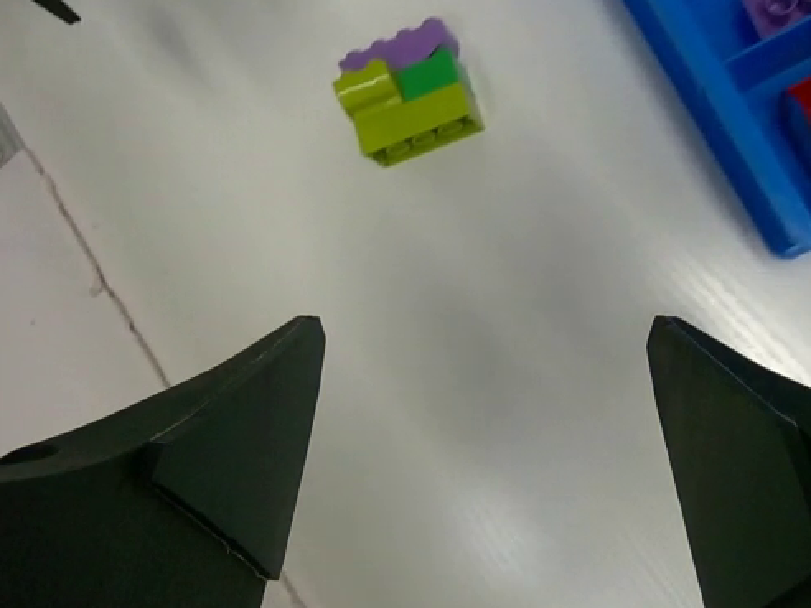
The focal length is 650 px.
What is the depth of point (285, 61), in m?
0.41
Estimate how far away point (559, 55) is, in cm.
36.0
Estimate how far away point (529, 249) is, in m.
0.35
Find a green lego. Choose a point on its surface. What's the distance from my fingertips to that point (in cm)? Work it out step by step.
Where the fingertips would meet: pixel (484, 334), depth ≈ 14.9 cm
Green lego: pixel (394, 134), depth ≈ 34.6 cm
Forward = object depth - fingertip depth = 34.6 - 14.9 = 19.7 cm
Right of the fingertips ≈ -5.1 cm
Down from the fingertips ≈ -7.8 cm
Total distance = √(forward² + right² + down²) = √(19.7² + (-5.1)² + (-7.8)²) = 21.8 cm
